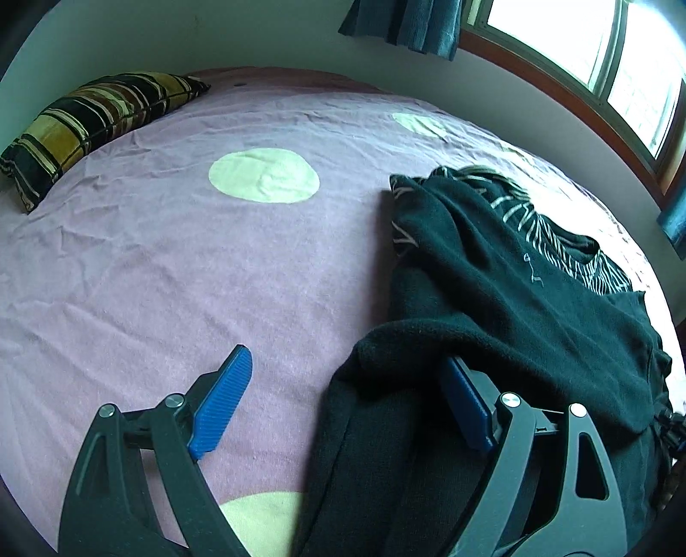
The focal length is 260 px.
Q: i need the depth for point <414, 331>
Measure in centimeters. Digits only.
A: 9.8
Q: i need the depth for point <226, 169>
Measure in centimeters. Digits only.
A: 20.5
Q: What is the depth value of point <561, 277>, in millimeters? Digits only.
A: 179
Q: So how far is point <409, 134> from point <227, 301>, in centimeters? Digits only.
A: 35.6
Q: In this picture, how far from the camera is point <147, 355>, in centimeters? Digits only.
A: 9.8
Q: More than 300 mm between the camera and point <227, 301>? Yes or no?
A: No.
